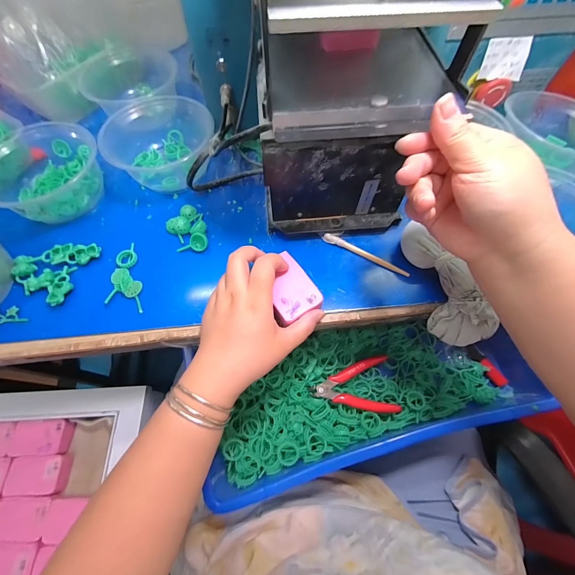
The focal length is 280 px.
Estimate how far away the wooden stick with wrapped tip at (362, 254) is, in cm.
32.0
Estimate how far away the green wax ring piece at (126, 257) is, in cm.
32.2
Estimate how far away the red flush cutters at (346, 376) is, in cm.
38.0
